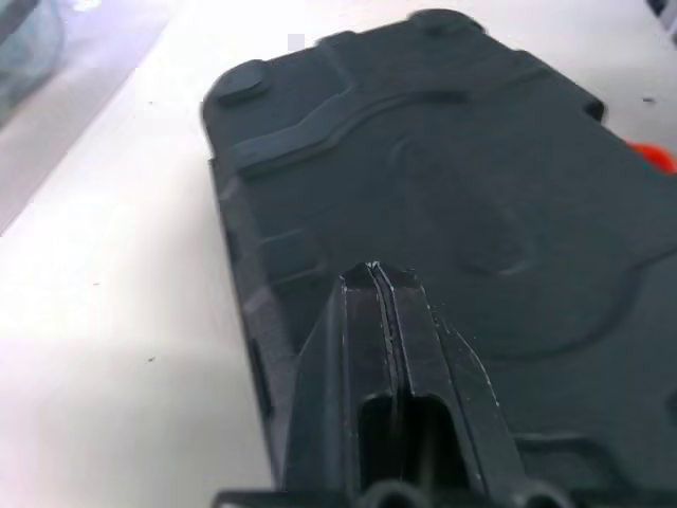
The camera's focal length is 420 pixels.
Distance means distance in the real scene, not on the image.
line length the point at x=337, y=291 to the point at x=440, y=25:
15.8 cm
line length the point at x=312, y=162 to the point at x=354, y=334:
9.1 cm
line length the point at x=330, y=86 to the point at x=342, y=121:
2.4 cm
